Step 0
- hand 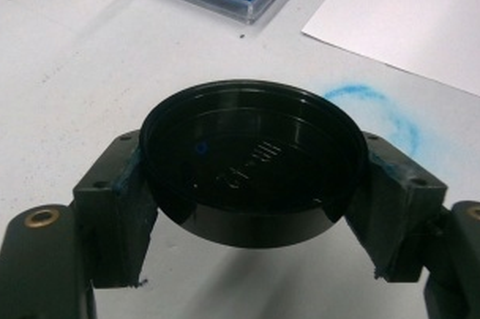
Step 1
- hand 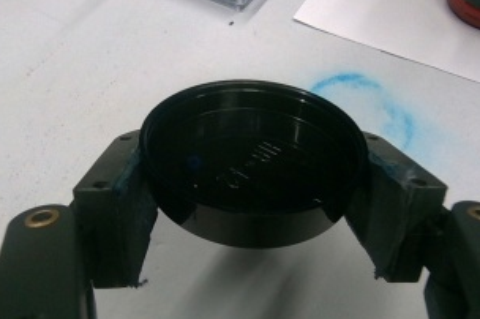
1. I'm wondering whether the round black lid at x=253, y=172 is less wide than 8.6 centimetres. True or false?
true
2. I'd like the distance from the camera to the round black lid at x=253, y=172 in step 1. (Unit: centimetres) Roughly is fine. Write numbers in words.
ten centimetres
